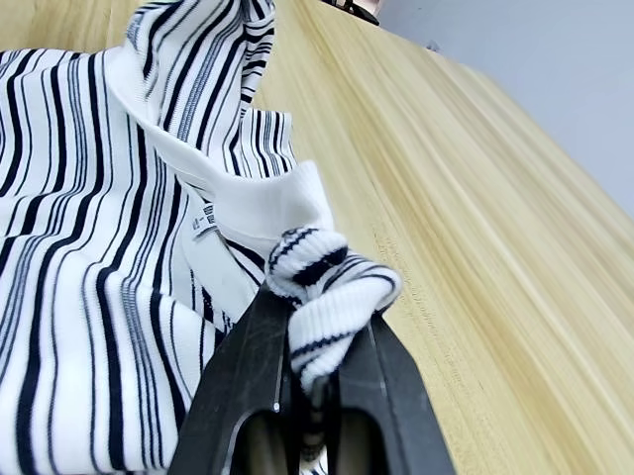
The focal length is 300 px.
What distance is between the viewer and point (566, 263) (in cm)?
36.5

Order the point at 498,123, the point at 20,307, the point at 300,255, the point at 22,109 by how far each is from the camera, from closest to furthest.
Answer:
the point at 300,255 < the point at 20,307 < the point at 22,109 < the point at 498,123

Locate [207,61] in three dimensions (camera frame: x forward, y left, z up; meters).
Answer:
(0.178, 0.065, 0.114)

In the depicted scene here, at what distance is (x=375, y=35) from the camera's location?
61.1 cm

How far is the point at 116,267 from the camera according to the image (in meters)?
0.140

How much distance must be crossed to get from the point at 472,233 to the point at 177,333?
29.8 centimetres

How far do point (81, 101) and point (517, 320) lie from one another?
1.168ft

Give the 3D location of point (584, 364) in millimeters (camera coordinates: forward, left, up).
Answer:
(266, -239, -98)

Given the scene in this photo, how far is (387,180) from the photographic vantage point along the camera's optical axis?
0.311 metres

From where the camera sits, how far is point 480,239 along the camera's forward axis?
12.46 inches

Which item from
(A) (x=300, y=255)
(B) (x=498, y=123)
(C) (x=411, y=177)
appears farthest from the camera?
(B) (x=498, y=123)

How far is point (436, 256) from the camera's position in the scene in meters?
0.270

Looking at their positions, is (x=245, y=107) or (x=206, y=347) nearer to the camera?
(x=206, y=347)

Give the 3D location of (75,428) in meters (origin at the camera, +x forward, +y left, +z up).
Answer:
(0.102, 0.082, -0.060)

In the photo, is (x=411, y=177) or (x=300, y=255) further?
(x=411, y=177)

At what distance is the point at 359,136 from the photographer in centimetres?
34.2

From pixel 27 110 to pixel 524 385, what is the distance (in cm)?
36.5

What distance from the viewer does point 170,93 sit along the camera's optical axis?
17.2 cm

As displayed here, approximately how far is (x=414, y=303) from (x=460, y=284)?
0.207 feet

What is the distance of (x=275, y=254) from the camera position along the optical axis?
0.222 ft

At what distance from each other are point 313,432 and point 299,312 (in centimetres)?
2.7

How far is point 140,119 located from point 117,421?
138 mm
